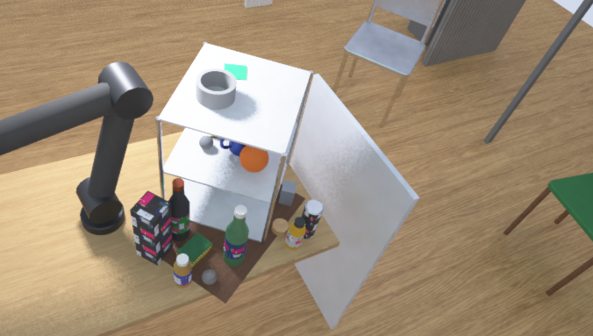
Q: Estimate the distance between the camera and the bottle at (236, 238). A rough figure will do.
A: Roughly 1.2 m.
Q: Estimate the distance between the camera and the can at (311, 217). A rough figure will do.
A: Roughly 1.3 m.
Q: Estimate the distance between the camera and pixel (582, 176). A rough figure will do.
A: Roughly 2.5 m.
Q: Estimate the distance between the camera and the tile at (237, 70). A rough figure will do.
A: Roughly 1.2 m.
Q: Estimate the distance between the camera and pixel (141, 133). A rough figure will do.
A: Roughly 2.7 m.
Q: Estimate the distance between the camera and the cylinder at (280, 226). A rough figure will do.
A: Roughly 1.3 m.
Q: Of pixel (262, 289) and pixel (296, 221), which has the smaller depth?
A: It's pixel (296, 221).
